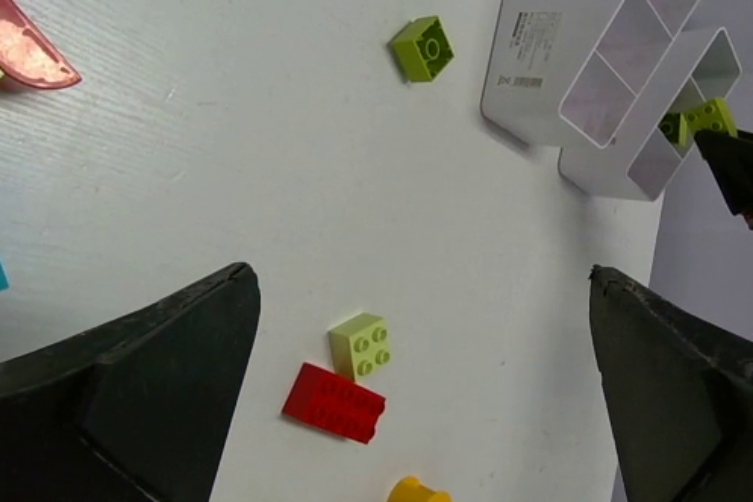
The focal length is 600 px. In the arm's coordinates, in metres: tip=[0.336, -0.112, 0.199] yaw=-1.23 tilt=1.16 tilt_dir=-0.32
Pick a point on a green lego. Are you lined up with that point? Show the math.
Green lego: pixel (421, 47)
Where the gripper would land, going straight down: (89, 233)
Error right in the image ≈ 0.196 m
Error up in the image ≈ 0.107 m
Image right, in the arm's axes = (cos(yaw), sin(yaw)) = (cos(-1.23), sin(-1.23)) = (0.334, -0.942)
Image up, in the arm's axes = (-sin(yaw), cos(yaw)) = (0.942, 0.334)
Move = error right × image right + error up × image up = 0.196 × (0.334, -0.942) + 0.107 × (0.942, 0.334) = (0.166, -0.149) m
Target = tip + move = (0.336, -0.112) + (0.166, -0.149) = (0.502, -0.261) m
Distance to move = √(0.166² + (-0.149)²) = 0.223 m
Lined up (within 0.02 m)? 0.223 ≥ 0.02, so no
